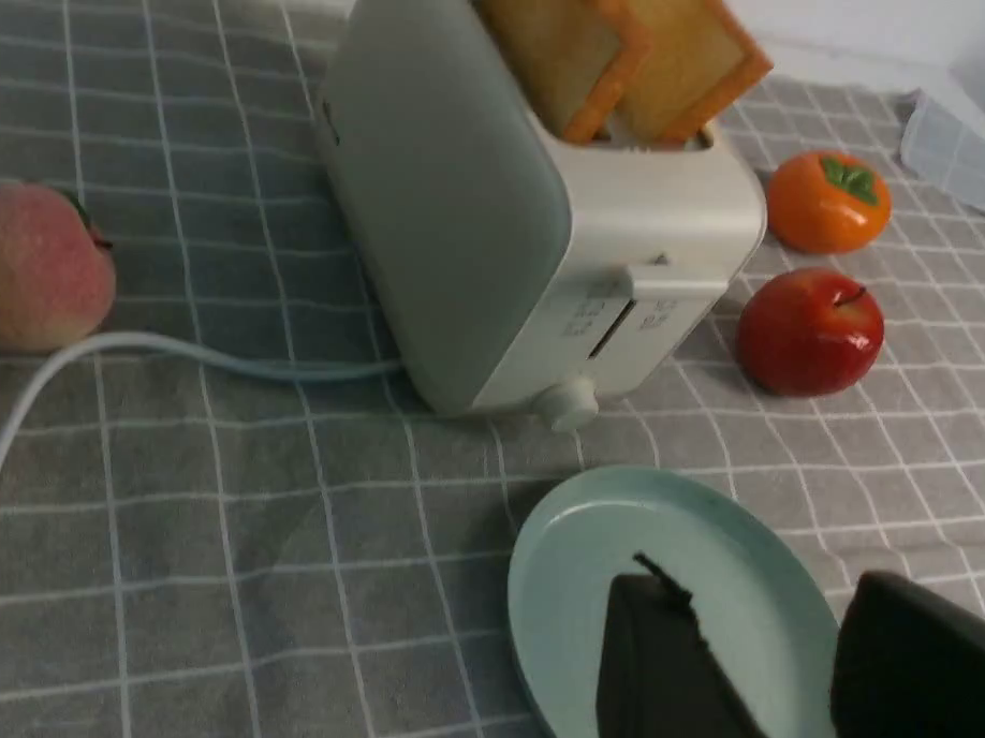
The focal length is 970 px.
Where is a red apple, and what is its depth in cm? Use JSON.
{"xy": [810, 330], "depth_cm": 55.8}
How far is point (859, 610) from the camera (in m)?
0.113
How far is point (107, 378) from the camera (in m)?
0.450
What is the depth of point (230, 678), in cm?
39.6
